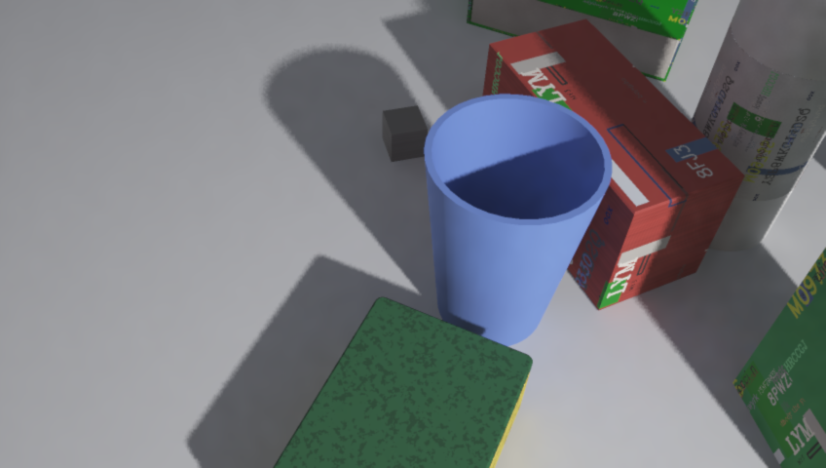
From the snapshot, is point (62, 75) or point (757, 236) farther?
point (62, 75)

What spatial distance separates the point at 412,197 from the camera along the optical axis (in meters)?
0.438

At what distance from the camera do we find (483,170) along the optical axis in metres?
0.363

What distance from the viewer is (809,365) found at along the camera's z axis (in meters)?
0.310

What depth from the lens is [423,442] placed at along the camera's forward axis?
0.300m

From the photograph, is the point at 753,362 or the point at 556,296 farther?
the point at 556,296

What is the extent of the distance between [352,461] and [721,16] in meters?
0.439

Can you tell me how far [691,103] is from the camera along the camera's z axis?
1.638ft

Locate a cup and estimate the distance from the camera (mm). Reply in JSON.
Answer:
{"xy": [511, 180], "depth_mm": 368}

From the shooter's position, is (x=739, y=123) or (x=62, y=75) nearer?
(x=739, y=123)

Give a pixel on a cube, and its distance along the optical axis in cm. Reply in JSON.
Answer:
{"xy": [404, 133], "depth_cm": 44.1}

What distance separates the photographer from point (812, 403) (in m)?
0.312

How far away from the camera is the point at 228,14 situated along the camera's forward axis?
54.5 cm

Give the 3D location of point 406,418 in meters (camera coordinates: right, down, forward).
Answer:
(-0.002, 0.072, 0.307)

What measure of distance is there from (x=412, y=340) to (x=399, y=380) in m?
0.020

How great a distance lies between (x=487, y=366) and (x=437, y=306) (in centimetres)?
7.1

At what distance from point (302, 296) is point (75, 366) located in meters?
0.109

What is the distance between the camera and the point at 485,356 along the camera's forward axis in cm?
32.6

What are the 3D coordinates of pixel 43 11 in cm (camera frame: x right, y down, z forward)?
(-25.5, -15.3, 53.9)
